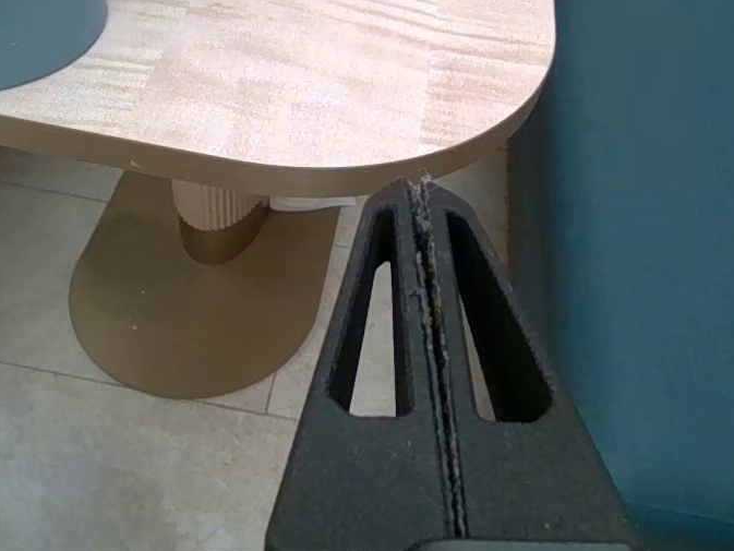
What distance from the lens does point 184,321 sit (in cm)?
110.8

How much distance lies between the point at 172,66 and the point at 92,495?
0.76 metres

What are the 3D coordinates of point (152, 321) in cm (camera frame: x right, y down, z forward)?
(-33.8, 7.0, 110.0)

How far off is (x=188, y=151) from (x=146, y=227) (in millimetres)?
949

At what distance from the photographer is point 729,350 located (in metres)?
0.62

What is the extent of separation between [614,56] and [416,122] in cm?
63.0

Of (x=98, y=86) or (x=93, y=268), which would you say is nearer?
(x=98, y=86)

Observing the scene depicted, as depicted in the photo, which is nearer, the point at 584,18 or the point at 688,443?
the point at 688,443

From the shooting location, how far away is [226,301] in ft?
3.72

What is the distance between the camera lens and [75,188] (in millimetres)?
1206

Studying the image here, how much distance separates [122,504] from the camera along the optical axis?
3.049 ft

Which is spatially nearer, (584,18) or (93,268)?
(584,18)

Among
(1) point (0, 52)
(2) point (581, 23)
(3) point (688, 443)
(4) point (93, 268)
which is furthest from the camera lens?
(4) point (93, 268)

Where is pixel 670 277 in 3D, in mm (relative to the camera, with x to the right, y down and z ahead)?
(281, 1, 660)

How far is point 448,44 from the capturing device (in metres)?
0.36

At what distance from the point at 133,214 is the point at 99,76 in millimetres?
933

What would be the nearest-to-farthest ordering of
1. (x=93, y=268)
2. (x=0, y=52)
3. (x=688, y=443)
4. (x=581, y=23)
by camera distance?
(x=0, y=52) < (x=688, y=443) < (x=581, y=23) < (x=93, y=268)

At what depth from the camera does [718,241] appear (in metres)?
0.69

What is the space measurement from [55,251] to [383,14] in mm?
926

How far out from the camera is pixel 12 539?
88.8cm

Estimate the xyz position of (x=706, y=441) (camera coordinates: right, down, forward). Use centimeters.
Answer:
(27.1, 13.2, 57.4)

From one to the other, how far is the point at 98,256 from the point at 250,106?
0.92 metres

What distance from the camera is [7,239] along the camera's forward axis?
1.13 metres
